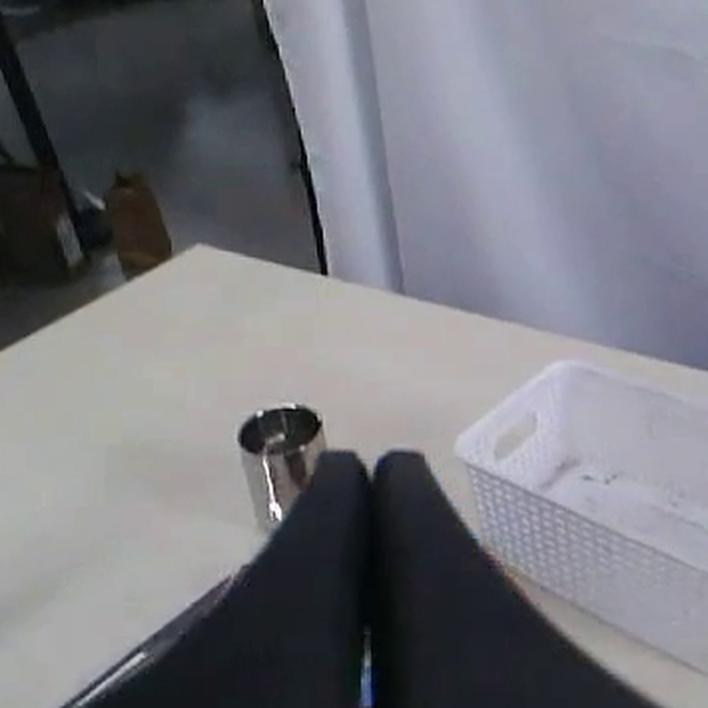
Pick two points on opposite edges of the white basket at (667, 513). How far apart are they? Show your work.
True size ≈ 16.6 cm
Opposite edges: (587, 608), (689, 403)
Size in the image = √((689 - 587)² + (608 - 403)²) = 229 px
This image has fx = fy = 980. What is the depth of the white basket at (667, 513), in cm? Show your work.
Distance = focal length · true size / size in the image = 980 · 16.6 / 229 = 71.0 cm
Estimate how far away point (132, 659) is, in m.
0.680
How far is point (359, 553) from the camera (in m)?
0.092
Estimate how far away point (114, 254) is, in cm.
364.7
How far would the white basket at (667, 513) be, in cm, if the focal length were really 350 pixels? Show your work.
Distance = focal length · true size / size in the image = 350 · 16.6 / 229 = 25.4 cm
